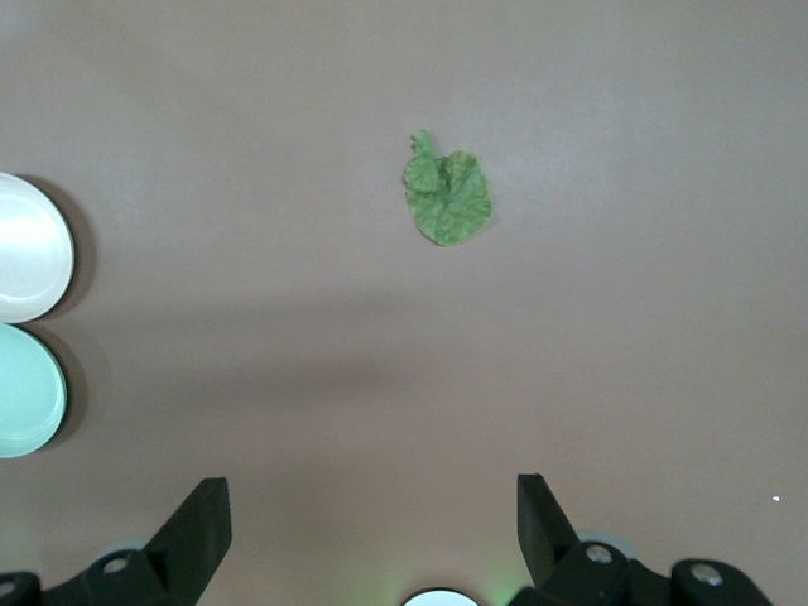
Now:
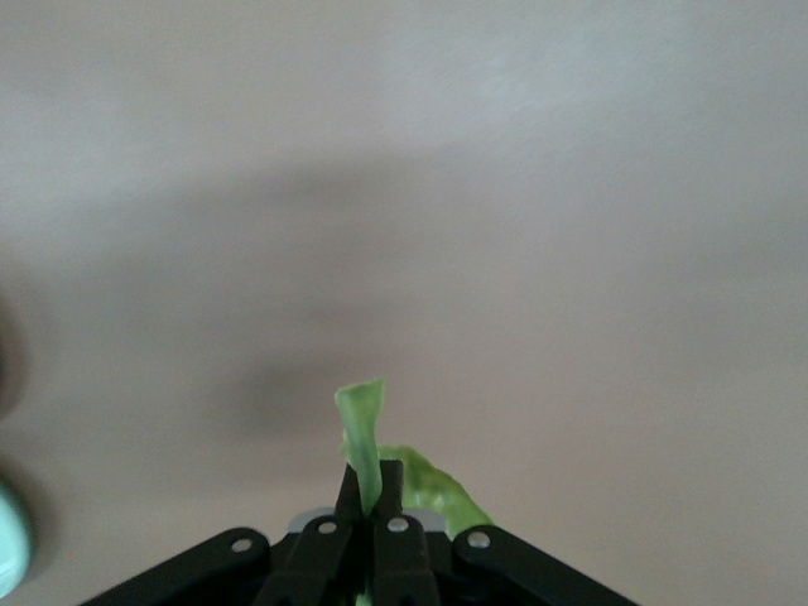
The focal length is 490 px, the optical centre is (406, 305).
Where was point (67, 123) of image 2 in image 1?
[157, 118]
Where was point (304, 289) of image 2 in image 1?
[284, 233]
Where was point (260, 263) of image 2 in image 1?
[259, 214]
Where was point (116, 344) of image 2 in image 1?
[157, 260]
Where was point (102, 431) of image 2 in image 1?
[134, 323]
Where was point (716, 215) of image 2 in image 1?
[537, 208]
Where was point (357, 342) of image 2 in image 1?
[313, 272]
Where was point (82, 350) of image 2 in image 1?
[133, 262]
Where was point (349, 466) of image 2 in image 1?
on the gripper
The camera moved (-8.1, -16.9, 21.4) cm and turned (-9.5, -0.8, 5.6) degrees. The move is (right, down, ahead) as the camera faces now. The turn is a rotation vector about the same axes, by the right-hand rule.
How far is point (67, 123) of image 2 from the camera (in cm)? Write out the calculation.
In image 1: (157, 118)
Lens distortion: small
With the camera's turn undone = (157, 118) rotated by (9.5, 0.8, -5.6) degrees = (124, 47)
Shift in y = 47 - 123 = -76 px
Pixels from centre = 47 - 305 = -258 px
Depth = (focal length · move down - pixels from centre · move ahead) / shift = (490 · (-16.9) - (-258) · 21.4) / (-76) = (-8281 - (-5521.2)) / (-76) = -2759.8 / (-76) = 36.3 cm
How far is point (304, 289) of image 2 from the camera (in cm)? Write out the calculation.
In image 1: (284, 233)
Lens distortion: small
With the camera's turn undone = (284, 233) rotated by (9.5, 0.8, -5.6) degrees = (276, 160)
Shift in y = 160 - 289 = -129 px
Pixels from centre = 160 - 305 = -145 px
Depth = (focal length · move down - pixels from centre · move ahead) / shift = (490 · (-16.9) - (-145) · 21.4) / (-129) = (-8281 - (-3103)) / (-129) = -5178 / (-129) = 40.1 cm
